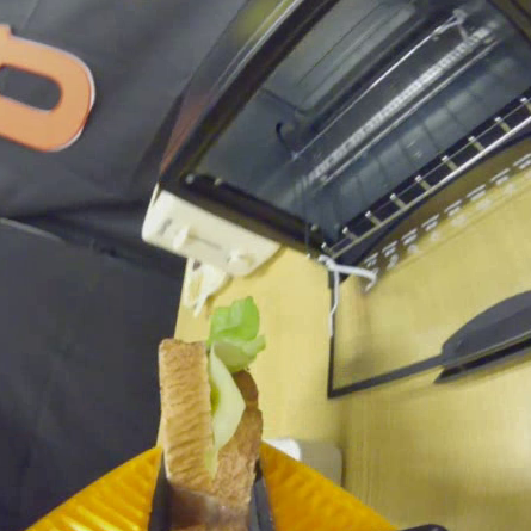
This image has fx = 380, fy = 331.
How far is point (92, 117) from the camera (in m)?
0.611
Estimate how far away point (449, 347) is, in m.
0.201
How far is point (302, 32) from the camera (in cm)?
14.4
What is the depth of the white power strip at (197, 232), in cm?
42.4
